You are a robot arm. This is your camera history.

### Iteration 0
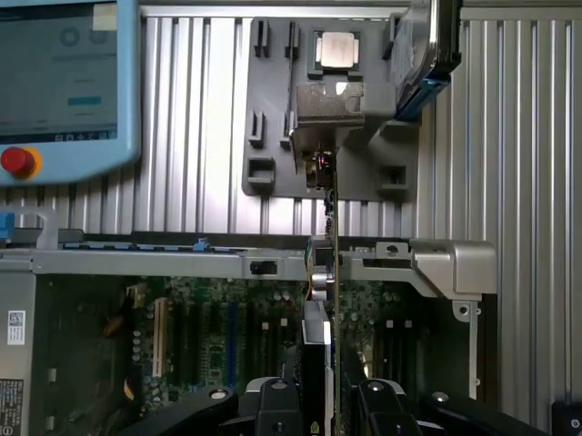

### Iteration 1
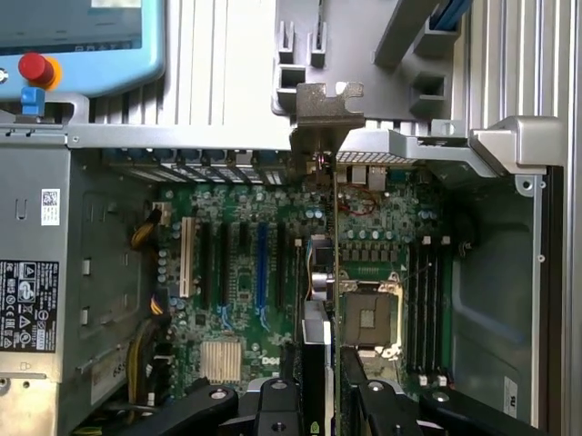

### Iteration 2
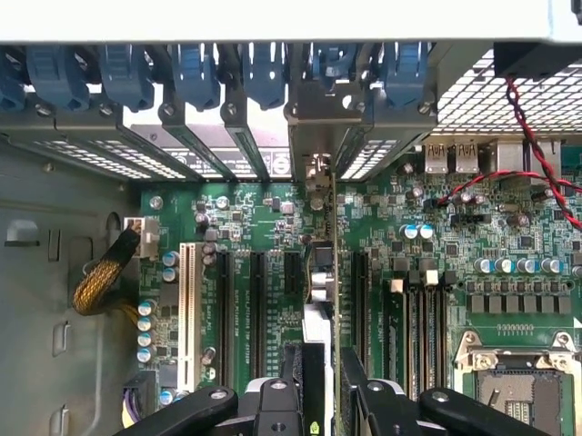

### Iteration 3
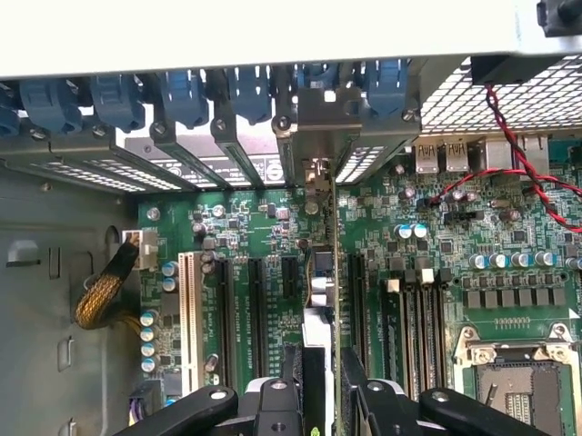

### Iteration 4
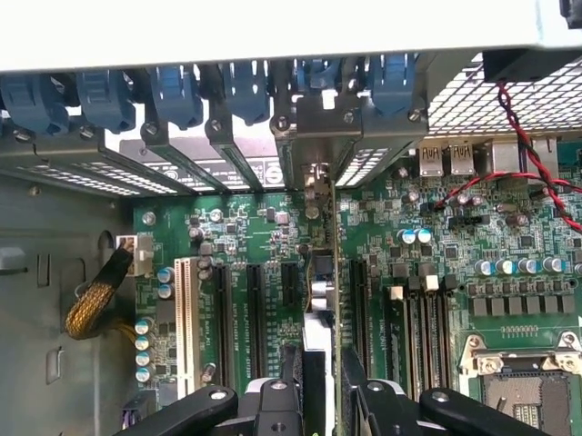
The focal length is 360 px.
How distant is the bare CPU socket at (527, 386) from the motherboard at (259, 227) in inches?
7.3 inches
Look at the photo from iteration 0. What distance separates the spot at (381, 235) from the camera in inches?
16.8 inches
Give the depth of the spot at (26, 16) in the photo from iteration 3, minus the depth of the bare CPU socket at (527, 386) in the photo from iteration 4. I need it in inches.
-5.2 inches
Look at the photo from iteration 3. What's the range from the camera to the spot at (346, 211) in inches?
8.9 inches
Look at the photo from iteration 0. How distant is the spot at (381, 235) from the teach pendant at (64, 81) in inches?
16.2 inches
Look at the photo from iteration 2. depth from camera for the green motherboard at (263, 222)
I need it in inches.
8.7 inches
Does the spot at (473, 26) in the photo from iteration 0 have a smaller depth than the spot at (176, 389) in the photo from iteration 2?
no
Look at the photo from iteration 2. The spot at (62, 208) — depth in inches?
6.4 inches
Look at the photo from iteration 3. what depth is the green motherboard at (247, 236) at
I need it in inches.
8.9 inches
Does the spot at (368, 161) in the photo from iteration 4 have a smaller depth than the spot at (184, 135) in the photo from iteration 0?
yes
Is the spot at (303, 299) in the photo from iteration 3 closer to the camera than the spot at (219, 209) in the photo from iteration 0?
yes
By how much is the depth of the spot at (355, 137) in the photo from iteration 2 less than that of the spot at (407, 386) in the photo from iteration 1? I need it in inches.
10.0 inches
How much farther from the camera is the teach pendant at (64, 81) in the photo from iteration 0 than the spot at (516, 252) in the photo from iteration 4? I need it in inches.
7.7 inches
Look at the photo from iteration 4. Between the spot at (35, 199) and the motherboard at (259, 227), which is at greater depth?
the motherboard at (259, 227)
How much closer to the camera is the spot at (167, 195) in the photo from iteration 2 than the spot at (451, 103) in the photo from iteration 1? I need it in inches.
7.4 inches
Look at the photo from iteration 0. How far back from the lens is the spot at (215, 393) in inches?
3.7 inches
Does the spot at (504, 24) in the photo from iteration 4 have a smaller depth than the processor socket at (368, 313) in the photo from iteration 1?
yes
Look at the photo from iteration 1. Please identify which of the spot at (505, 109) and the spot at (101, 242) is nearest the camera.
the spot at (101, 242)
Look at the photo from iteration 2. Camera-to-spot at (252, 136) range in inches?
5.1 inches
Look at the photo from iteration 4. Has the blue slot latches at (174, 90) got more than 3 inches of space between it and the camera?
yes
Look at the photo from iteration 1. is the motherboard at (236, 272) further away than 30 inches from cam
no
